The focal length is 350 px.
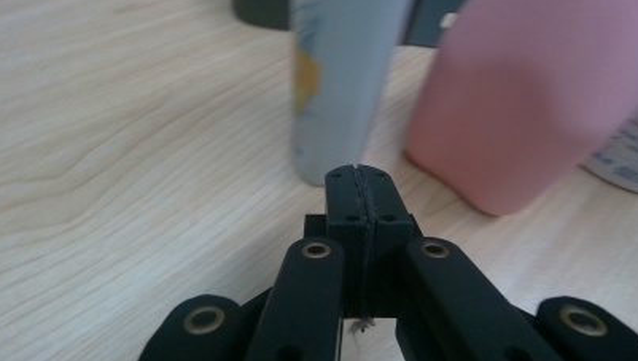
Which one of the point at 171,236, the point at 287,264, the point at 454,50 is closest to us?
the point at 287,264

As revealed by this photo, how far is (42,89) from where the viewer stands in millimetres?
185

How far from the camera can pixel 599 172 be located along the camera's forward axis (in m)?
0.179

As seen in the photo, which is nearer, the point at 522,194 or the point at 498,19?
the point at 498,19

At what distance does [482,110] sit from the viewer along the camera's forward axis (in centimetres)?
12.6

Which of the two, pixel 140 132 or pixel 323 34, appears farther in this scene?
pixel 140 132

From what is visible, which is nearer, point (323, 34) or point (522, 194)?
point (323, 34)

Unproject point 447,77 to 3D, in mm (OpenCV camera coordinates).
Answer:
(49, -39, 130)

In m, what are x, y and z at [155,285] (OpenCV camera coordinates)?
(-0.064, 0.041, 0.135)

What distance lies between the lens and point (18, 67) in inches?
7.58

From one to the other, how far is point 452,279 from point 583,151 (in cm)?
8.5

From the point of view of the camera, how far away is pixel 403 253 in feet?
0.247

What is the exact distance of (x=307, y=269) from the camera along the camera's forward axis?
0.223 feet

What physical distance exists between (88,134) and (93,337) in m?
0.099

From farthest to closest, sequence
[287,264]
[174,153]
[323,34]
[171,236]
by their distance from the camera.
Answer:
[174,153] > [171,236] > [323,34] > [287,264]

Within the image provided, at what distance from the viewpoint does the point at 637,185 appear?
17.1cm

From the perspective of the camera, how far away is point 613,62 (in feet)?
0.318

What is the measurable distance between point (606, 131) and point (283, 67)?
161 mm

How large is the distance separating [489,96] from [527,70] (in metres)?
0.015

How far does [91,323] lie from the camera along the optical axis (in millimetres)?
126

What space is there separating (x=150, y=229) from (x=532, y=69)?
6.10 inches

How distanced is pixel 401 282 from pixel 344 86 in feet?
0.214

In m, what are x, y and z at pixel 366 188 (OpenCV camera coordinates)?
(0.014, 0.002, 0.099)
